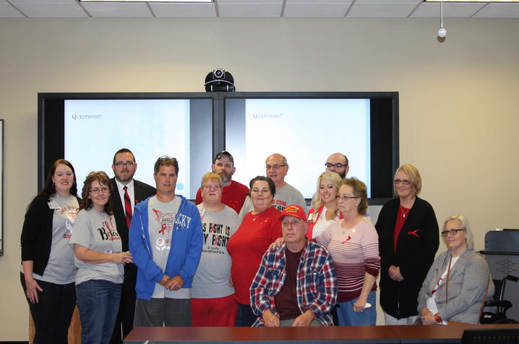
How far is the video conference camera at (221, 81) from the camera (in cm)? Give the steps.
Edge pixels: (204, 80), (234, 80)
Real size ≈ 27.8 cm
Apparent size = 234 - 204 = 30 px
Focal length ≈ 460 px
Depth = focal length · real size / apparent size = 460 · 27.8 / 30 = 426.3 cm
